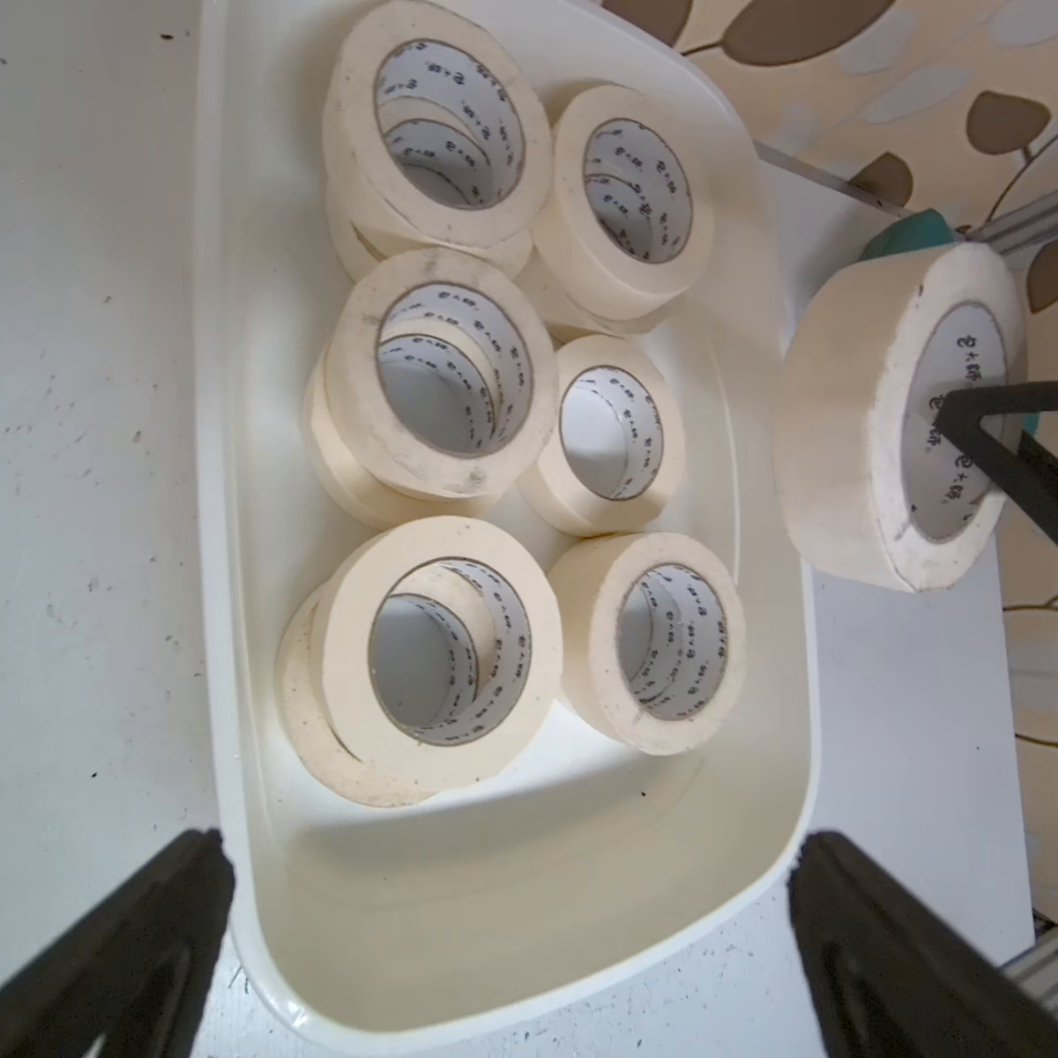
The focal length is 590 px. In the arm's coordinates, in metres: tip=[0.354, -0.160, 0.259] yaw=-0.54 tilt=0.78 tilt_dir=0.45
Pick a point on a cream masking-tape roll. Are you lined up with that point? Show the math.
Cream masking-tape roll: at (912, 328)
Spot straight below the gripper: (307, 709)
Error right in the image ~ 0.162 m
Error up in the image ~ 0.128 m
Image right, in the arm's axes = (cos(yaw), sin(yaw)) = (cos(-0.54), sin(-0.54)) = (0.858, -0.514)
Image up, in the arm's axes = (-sin(yaw), cos(yaw)) = (0.514, 0.858)
Move = error right * image right + error up * image up = 0.162 * (0.858, -0.514) + 0.128 * (0.514, 0.858) = (0.205, 0.027) m
Goal = tip + move = (0.354, -0.160) + (0.205, 0.027) = (0.559, -0.133) m
Distance to move = sqrt(0.205**2 + 0.027**2) = 0.207 m
Lined up (within 0.02 m)? 0.207 >= 0.02, so no
